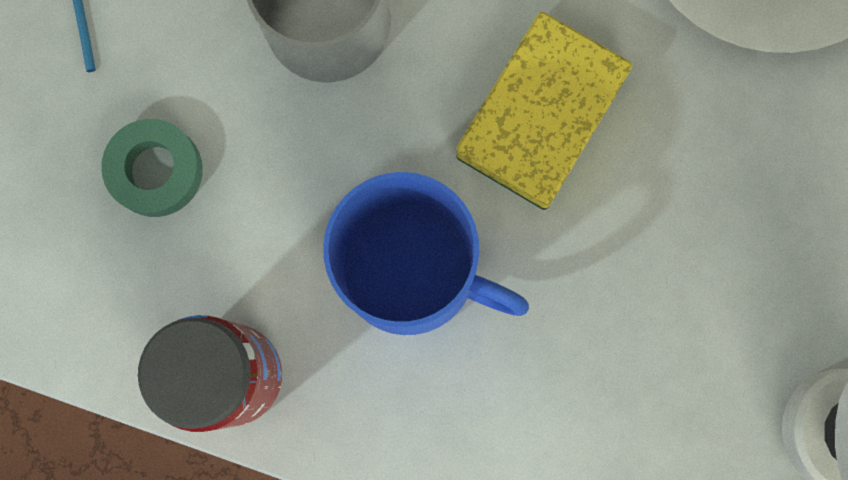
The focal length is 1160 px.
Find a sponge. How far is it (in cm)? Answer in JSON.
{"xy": [543, 110], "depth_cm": 73.7}
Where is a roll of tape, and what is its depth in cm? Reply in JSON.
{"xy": [126, 156], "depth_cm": 74.8}
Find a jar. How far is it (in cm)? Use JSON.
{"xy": [208, 374], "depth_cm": 62.5}
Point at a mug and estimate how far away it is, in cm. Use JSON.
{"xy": [408, 255], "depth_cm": 75.1}
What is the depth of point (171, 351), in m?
0.627
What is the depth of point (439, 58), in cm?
77.1
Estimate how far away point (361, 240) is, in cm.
75.3
